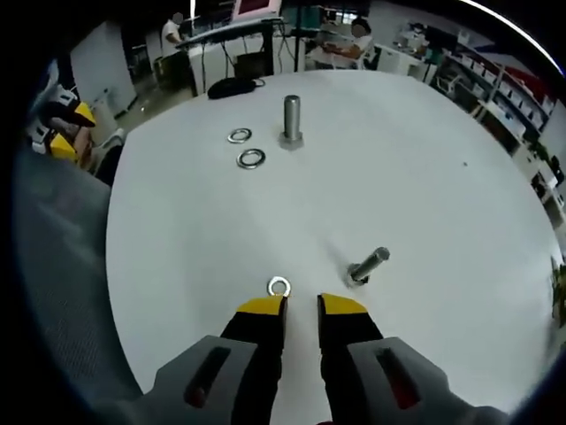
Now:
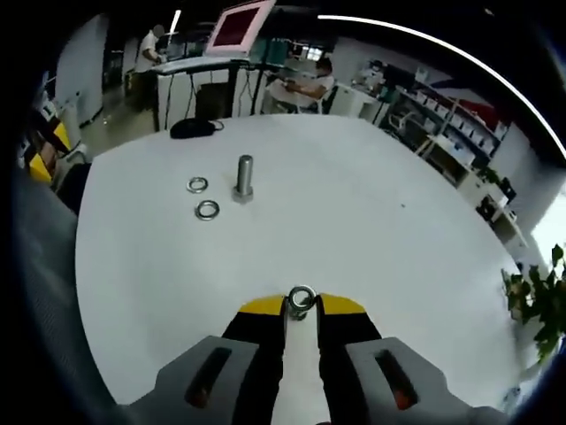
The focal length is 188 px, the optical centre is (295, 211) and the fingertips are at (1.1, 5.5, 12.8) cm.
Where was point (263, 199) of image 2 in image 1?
[311, 149]
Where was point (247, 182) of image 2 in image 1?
[295, 126]
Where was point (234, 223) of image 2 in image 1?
[282, 170]
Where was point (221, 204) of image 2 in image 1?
[267, 151]
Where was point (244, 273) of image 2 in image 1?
[294, 225]
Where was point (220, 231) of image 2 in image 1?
[267, 179]
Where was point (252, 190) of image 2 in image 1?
[301, 136]
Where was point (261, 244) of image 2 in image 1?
[314, 193]
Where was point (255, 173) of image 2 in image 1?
[303, 118]
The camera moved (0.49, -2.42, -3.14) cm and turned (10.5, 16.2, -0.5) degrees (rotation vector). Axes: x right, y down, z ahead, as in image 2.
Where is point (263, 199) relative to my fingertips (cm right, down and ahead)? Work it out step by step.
Same point in image 1: (311, 149)
Lens distortion: too large to triangulate
Estimated depth ≈ 27.9 cm
Right of the camera ≈ -5.0 cm
Down from the camera ≈ -1.8 cm
From the fingertips = (right, down, depth) - fingertips = (-5.0, -1.8, 27.9) - (1.1, 5.5, 12.8) = (-6.1, -7.3, 15.1) cm
Between the fingers? no
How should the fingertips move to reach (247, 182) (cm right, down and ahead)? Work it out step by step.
Same point in image 1: (295, 126)
Lens distortion: too large to triangulate
Estimated depth ≈ 24.8 cm
Right of the camera ≈ -6.7 cm
Down from the camera ≈ -3.9 cm
From the fingertips = (right, down, depth) - fingertips = (-6.7, -3.9, 24.8) - (1.1, 5.5, 12.8) = (-7.8, -9.4, 12.0) cm
Between the fingers? no
